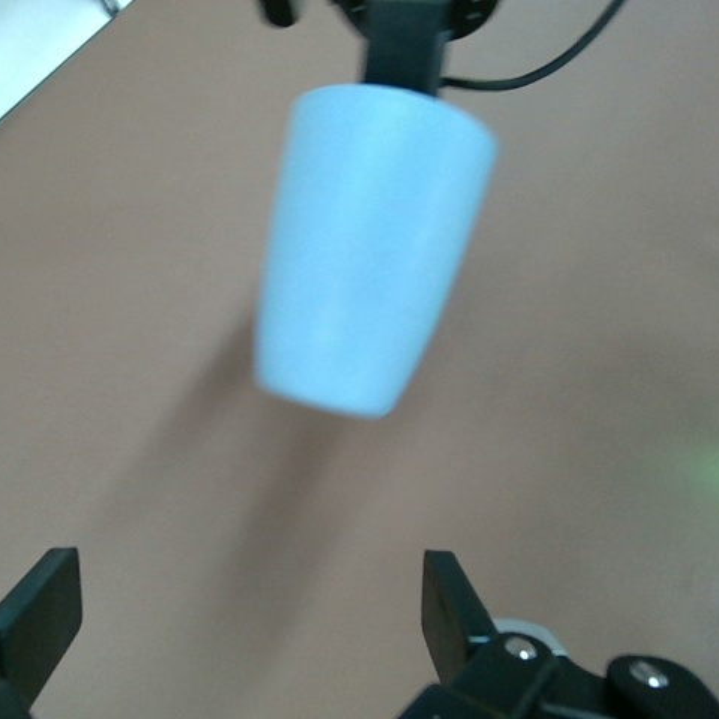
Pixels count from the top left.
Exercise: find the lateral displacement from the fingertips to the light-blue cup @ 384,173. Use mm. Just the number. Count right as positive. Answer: 52
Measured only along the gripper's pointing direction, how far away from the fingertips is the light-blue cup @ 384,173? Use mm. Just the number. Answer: 98
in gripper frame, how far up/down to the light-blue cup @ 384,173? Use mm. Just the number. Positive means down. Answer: -137
